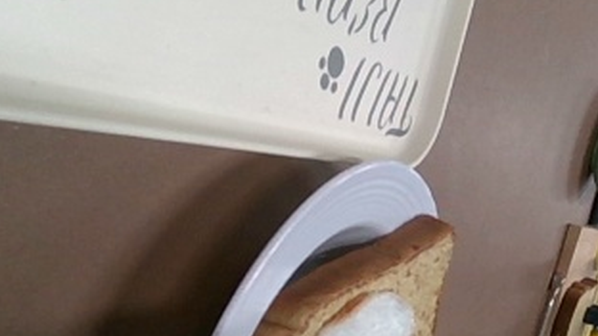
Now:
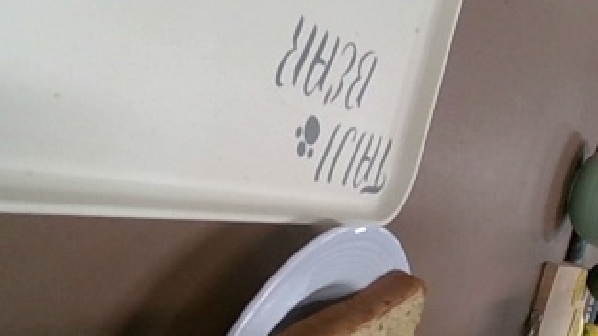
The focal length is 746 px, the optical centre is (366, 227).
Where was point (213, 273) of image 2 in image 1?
[233, 210]
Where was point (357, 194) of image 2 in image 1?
[382, 136]
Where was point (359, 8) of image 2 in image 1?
out of view
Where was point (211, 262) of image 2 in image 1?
[231, 197]
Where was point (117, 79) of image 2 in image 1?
out of view
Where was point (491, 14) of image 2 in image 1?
out of view
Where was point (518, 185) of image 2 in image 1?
[543, 140]
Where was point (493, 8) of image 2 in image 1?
out of view
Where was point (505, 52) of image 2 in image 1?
out of view
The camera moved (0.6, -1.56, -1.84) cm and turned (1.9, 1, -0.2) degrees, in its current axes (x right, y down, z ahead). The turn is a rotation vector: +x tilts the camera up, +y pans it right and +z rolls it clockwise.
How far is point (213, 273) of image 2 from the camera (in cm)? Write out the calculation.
Same point in image 1: (233, 210)
Lens distortion: small
With the camera's turn undone = (233, 210) rotated by (-1.9, -1, 0.2) degrees = (220, 234)
Parallax in y = 234 - 273 = -39 px
Pixels from centre = 234 - 227 = 7 px
Depth = (focal length * move down - pixels from centre * move ahead) / parallax = (746 * (-1.56) - 7 * (-1.84)) / (-39) = (-1163.76 - (-12.88)) / (-39) = -1150.88 / (-39) = 29.5 cm
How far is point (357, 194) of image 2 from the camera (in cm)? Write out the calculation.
Same point in image 1: (382, 136)
Lens distortion: small
With the camera's turn undone = (382, 136) rotated by (-1.9, -1, 0.2) degrees = (369, 161)
Parallax in y = 161 - 194 = -33 px
Pixels from centre = 161 - 227 = -66 px
Depth = (focal length * move down - pixels from centre * move ahead) / parallax = (746 * (-1.56) - (-66) * (-1.84)) / (-33) = (-1163.76 - 121.44) / (-33) = -1285.2 / (-33) = 38.9 cm
